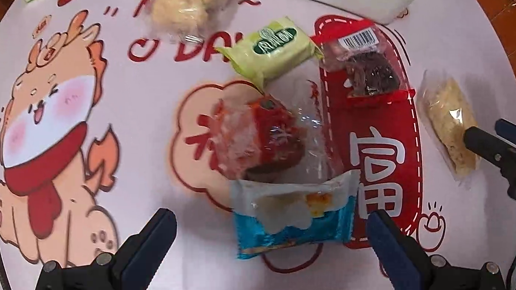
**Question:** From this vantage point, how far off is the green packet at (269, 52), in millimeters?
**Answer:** 153

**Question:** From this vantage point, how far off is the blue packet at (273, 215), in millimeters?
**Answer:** 120

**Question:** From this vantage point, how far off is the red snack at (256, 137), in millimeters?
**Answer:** 122

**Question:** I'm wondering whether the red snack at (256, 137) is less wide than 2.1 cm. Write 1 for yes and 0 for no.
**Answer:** 0

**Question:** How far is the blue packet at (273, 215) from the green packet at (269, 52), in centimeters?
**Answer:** 11.0

